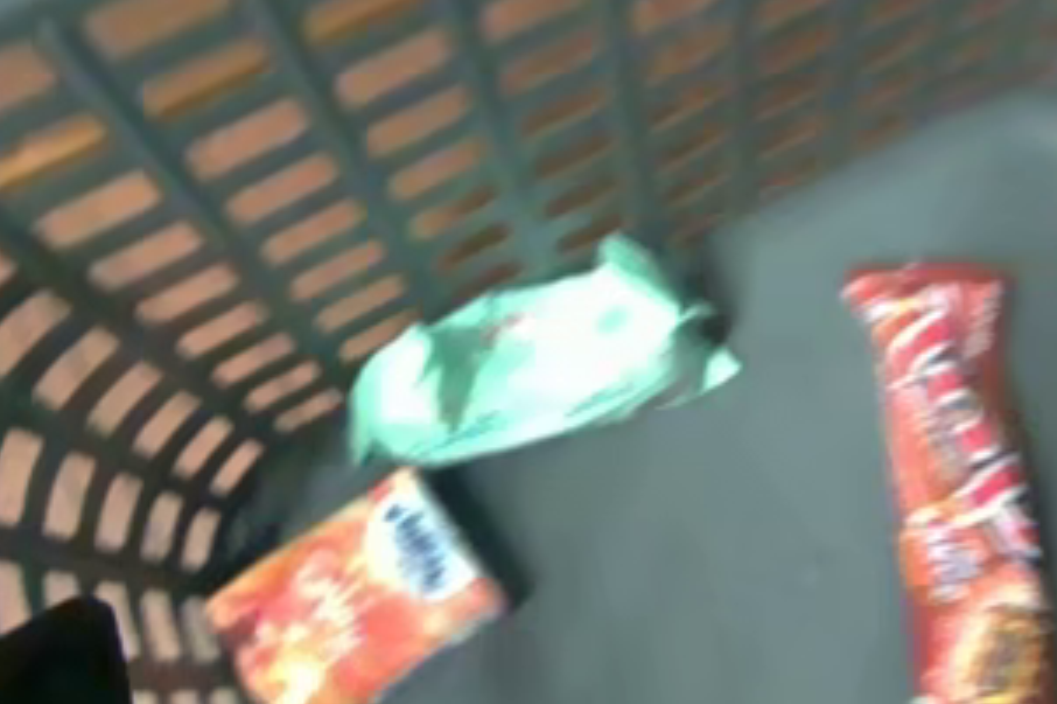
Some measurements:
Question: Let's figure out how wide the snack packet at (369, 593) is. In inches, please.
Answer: Roughly 2.0 in.

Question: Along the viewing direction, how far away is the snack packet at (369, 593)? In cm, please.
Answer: 34.0 cm from the camera.

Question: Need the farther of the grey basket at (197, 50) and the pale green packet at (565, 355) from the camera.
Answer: The pale green packet is the more distant one.

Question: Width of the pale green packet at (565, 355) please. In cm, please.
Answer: Best guess: 4.7 cm.

